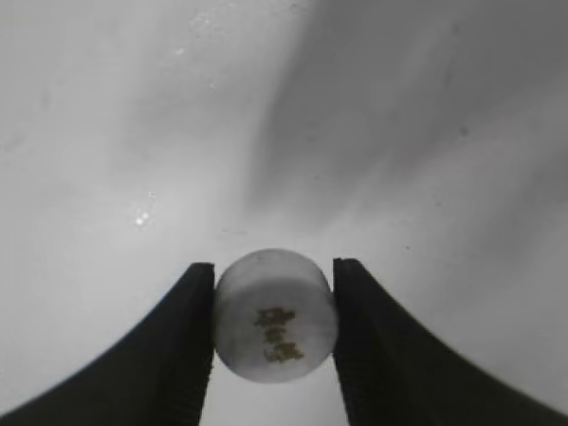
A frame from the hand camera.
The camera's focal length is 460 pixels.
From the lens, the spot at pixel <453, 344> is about 17 centimeters away.
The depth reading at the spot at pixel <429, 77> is 13 centimeters.
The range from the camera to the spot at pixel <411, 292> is 16 centimeters.
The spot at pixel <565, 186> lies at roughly 14 centimeters from the camera.
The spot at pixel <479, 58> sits 13 centimeters from the camera.
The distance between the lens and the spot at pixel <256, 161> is 14 centimeters.
